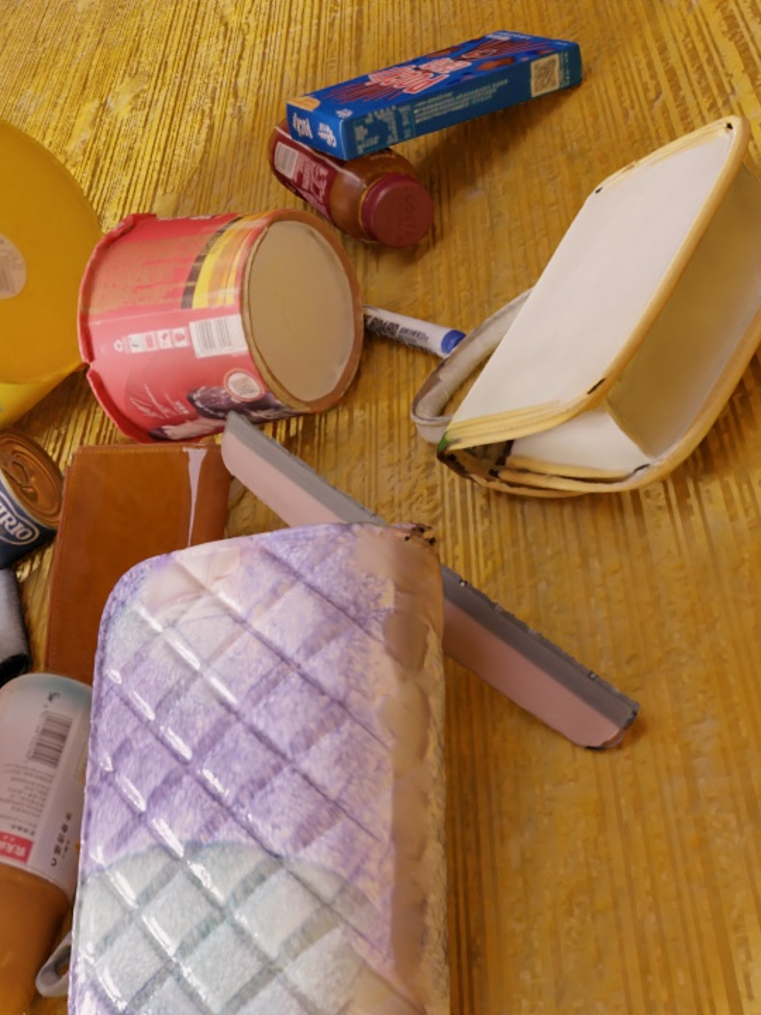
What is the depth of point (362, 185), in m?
0.785
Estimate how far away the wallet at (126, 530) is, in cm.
66.0
